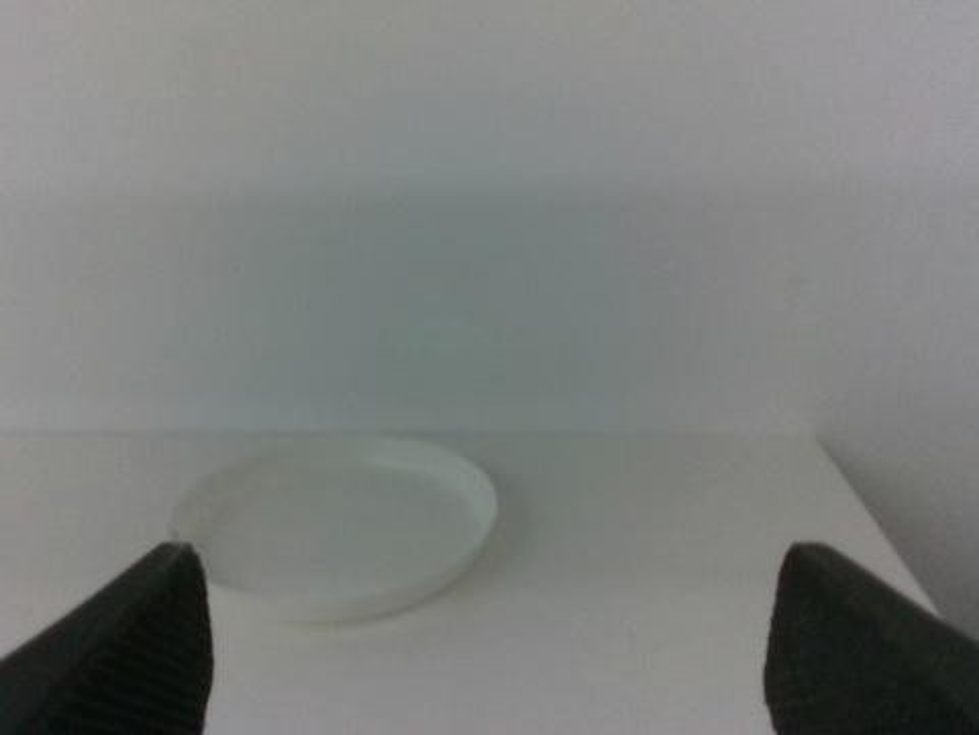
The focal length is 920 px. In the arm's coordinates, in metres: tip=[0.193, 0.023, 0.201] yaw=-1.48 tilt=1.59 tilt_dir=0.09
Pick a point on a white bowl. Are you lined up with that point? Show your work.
White bowl: pixel (339, 519)
Spot straight below the gripper: below the picture
Error right in the picture ≈ -0.068 m
Error up in the picture ≈ 0.393 m
Picture right, in the arm's axes = (cos(yaw), sin(yaw)) = (cos(-1.48), sin(-1.48)) = (0.091, -0.996)
Picture up, in the arm's axes = (-sin(yaw), cos(yaw)) = (0.996, 0.091)
Move = error right × picture right + error up × picture up = -0.068 × (0.091, -0.996) + 0.393 × (0.996, 0.091) = (0.385, 0.103) m
New position = tip + move = (0.193, 0.023) + (0.385, 0.103) = (0.578, 0.126) m
Distance to move = √(0.385² + 0.103²) = 0.399 m
Lined up (within 0.02 m)? 0.399 ≥ 0.02, so no
